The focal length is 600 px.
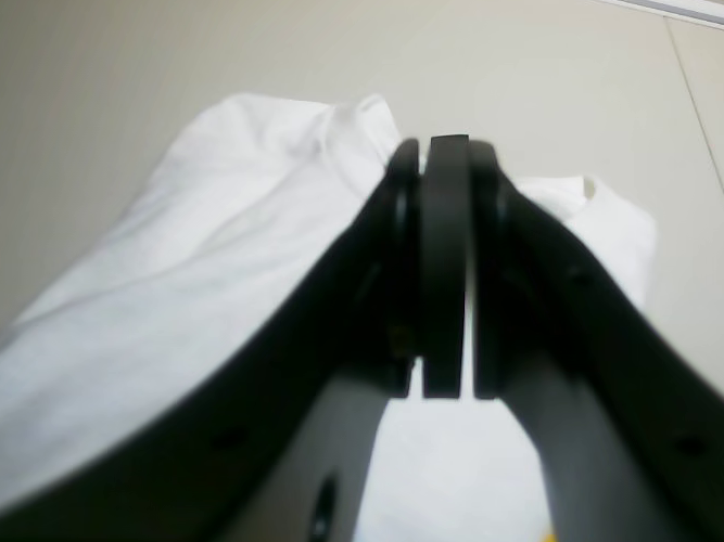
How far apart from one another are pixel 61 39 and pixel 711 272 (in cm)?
36.1

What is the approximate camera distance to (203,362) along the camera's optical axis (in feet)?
0.743

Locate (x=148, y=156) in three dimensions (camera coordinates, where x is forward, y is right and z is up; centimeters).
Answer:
(29.0, -9.6, 5.4)

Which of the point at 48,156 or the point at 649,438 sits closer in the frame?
the point at 649,438

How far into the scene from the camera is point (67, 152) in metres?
0.286

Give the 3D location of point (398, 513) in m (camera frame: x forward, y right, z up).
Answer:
(0.207, 0.014, -0.082)

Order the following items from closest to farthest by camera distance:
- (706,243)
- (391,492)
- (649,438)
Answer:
(649,438)
(391,492)
(706,243)

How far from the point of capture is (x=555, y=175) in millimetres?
314

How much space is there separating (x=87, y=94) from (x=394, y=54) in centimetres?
16.8

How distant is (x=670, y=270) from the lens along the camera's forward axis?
281 millimetres

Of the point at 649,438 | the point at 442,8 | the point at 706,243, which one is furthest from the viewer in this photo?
the point at 442,8

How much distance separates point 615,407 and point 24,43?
35.9cm

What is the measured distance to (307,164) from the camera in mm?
298

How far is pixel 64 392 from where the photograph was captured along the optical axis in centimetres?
21.8

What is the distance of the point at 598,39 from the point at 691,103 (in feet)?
0.273

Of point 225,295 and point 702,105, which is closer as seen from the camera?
point 225,295

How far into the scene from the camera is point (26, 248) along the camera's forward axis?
9.96 inches

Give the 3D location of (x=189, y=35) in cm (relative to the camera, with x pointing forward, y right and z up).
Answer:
(34.9, -9.6, 13.4)

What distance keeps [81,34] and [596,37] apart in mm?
331

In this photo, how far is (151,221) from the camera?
0.871ft

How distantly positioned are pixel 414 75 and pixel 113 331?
219 millimetres

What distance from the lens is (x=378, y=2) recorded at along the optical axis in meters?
0.397

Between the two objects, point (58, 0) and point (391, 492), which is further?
point (58, 0)
